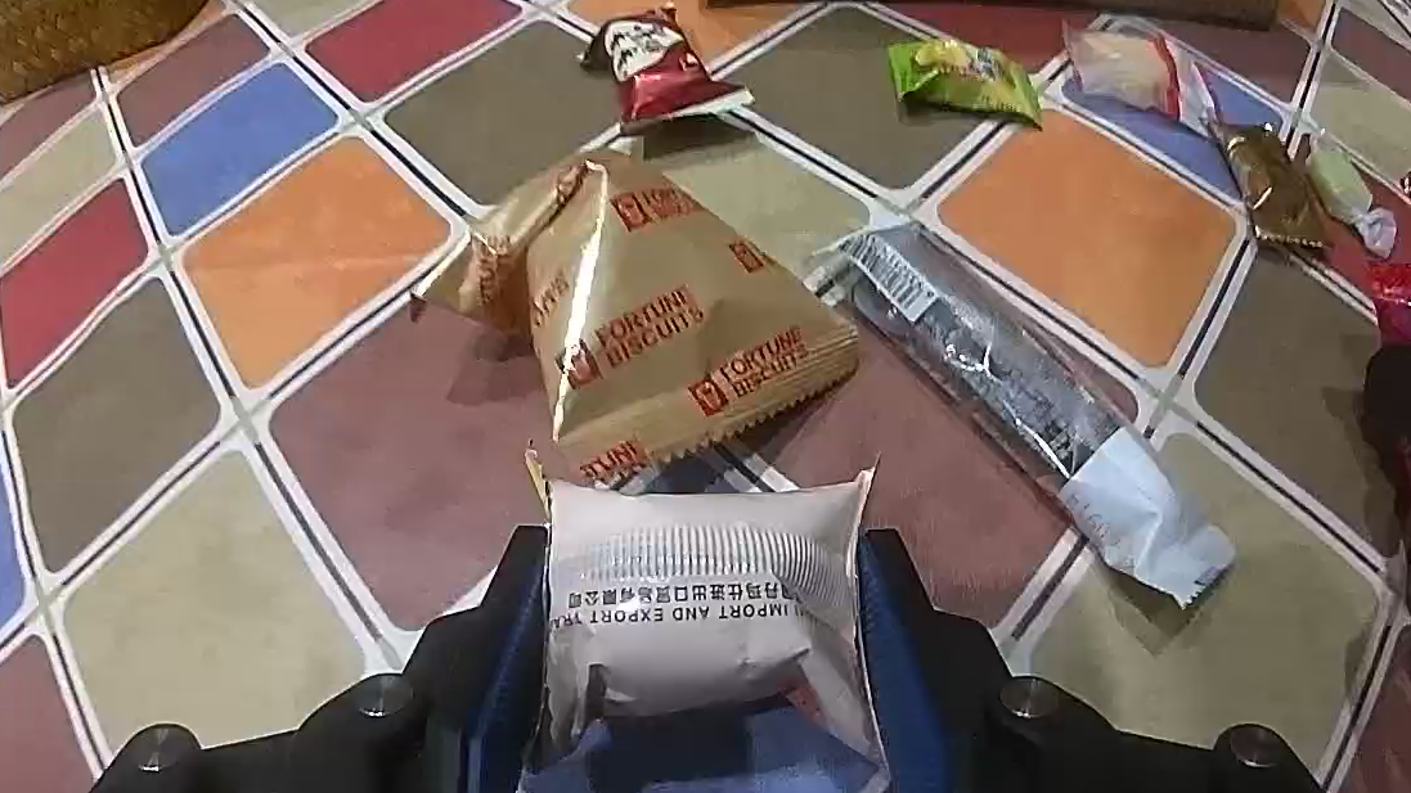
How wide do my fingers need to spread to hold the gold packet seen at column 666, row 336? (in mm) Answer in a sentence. The real-world width of the gold packet seen at column 666, row 336 is close to 62mm.
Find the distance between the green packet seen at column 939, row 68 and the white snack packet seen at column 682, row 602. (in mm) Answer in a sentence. The straight-line distance between the green packet seen at column 939, row 68 and the white snack packet seen at column 682, row 602 is 164mm.
